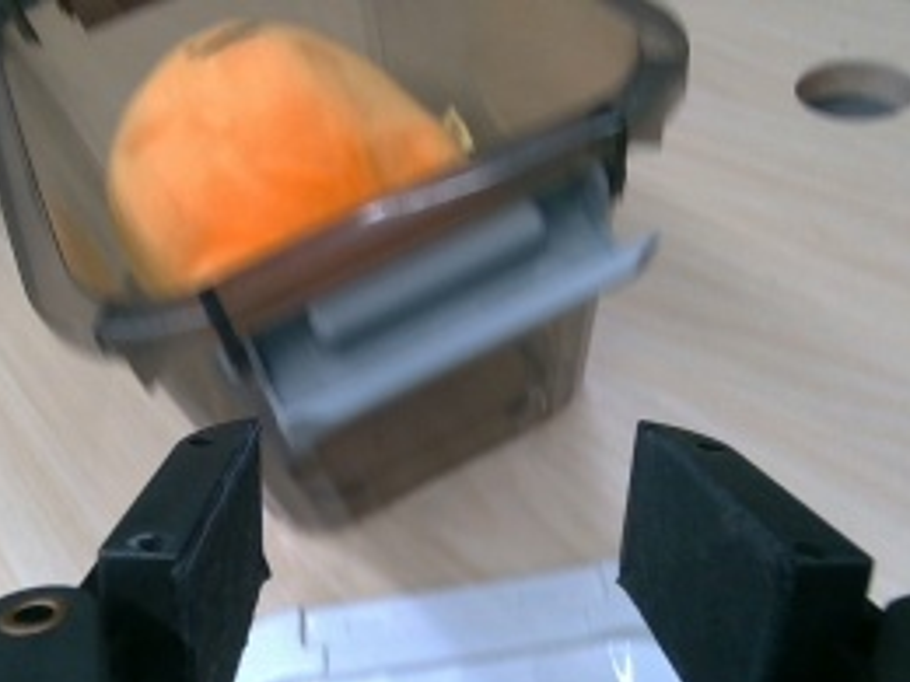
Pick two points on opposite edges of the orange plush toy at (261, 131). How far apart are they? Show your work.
Actual span: about 10.3 cm
Edges: (115, 204), (384, 70)
Apparent span = sqrt((384 - 115)^2 + (204 - 70)^2) = 301 px
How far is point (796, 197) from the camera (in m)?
0.316
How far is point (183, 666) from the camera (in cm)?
7.0
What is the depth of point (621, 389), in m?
0.276
